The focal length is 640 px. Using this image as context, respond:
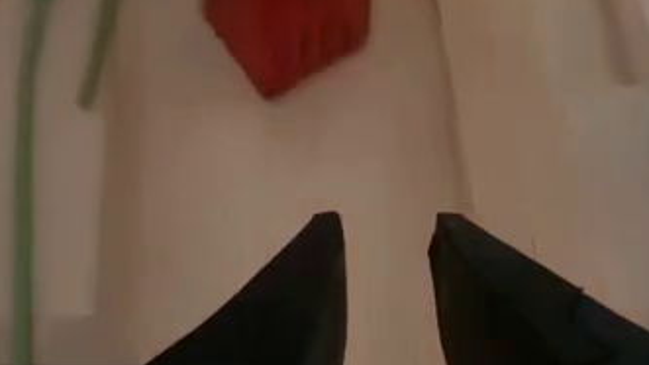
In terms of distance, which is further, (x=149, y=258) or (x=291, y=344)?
(x=149, y=258)

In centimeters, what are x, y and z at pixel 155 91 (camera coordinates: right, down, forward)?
(-6.7, -3.6, 25.2)

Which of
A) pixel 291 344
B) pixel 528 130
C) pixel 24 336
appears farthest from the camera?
pixel 528 130

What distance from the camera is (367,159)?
247mm

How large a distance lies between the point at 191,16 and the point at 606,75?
0.177 m

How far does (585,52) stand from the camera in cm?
26.9

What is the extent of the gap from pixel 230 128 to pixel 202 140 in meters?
0.011

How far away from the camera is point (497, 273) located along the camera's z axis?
8.2cm

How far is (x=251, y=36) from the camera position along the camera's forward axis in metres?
0.224

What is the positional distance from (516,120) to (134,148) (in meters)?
0.151

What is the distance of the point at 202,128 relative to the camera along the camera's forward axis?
247mm

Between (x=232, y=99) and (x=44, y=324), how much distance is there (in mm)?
105

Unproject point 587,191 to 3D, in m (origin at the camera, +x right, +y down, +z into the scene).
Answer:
(0.102, 0.003, 0.248)

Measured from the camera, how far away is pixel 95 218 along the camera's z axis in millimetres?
234

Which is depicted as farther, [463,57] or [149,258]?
[463,57]

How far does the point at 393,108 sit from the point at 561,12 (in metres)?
0.092

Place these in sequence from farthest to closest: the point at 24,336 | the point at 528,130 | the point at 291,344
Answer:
the point at 528,130
the point at 24,336
the point at 291,344

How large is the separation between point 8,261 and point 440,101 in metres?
0.172

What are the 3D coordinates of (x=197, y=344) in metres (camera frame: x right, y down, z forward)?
(-0.012, 0.016, 0.063)

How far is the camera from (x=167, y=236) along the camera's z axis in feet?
0.764

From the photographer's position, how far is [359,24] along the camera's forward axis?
24.5 centimetres

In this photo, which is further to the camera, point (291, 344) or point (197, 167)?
point (197, 167)

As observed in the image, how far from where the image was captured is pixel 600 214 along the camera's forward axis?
0.245 metres
